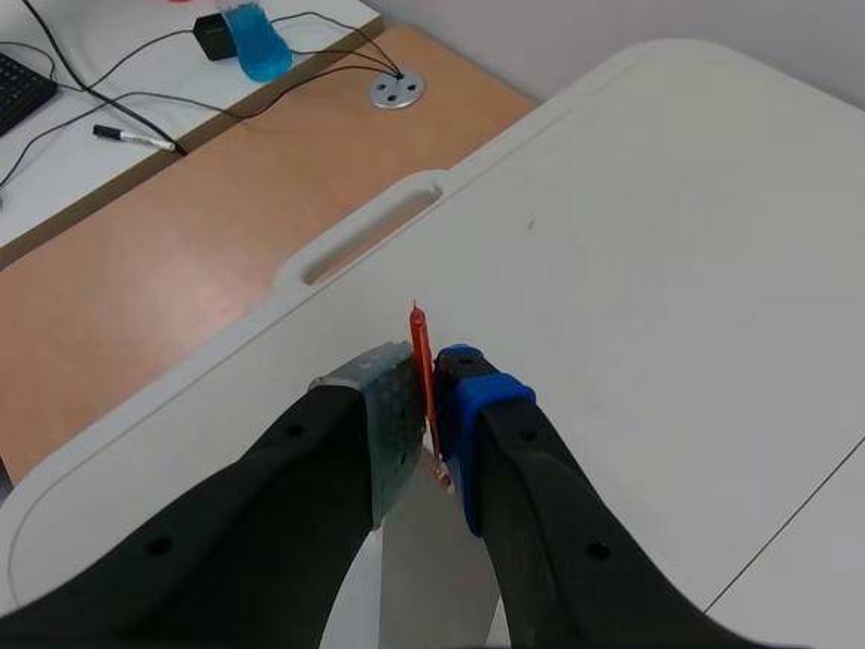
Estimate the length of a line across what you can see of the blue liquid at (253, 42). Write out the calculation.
Physical size ≈ 5.8 cm
Endpoints: (237, 51), (276, 32)
Apparent size = √((276 - 237)² + (51 - 32)²) = 43 px
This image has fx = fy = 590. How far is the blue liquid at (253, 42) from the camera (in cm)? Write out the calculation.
Distance = focal length × physical size / apparent size = 590 × 5.8 / 43 = 79.6 cm
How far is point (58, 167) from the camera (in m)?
0.761
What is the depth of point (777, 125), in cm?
36.4
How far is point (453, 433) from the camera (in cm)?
11.1
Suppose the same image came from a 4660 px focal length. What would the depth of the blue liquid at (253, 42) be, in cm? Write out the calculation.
Distance = focal length × physical size / apparent size = 4660 × 5.8 / 43 = 628.6 cm
